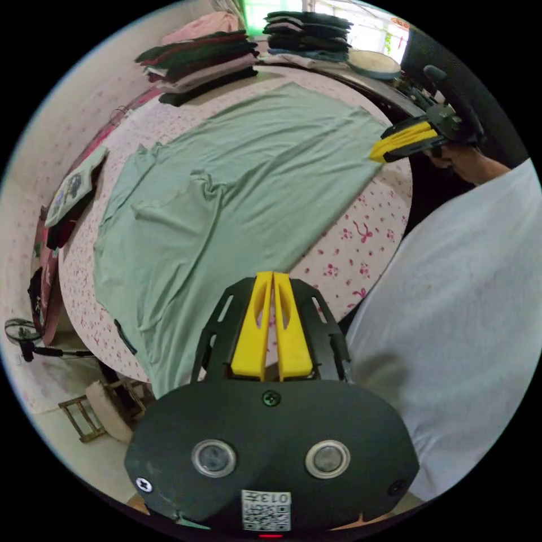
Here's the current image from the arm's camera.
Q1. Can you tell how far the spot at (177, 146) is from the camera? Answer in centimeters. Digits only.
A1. 26.0

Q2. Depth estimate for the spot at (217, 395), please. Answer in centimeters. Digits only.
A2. 4.5

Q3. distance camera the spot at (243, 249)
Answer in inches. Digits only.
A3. 8.5

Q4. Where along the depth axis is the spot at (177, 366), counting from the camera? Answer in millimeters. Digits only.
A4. 194

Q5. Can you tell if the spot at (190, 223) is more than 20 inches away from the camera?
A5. no

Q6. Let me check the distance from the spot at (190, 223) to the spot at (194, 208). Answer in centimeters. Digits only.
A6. 2.8

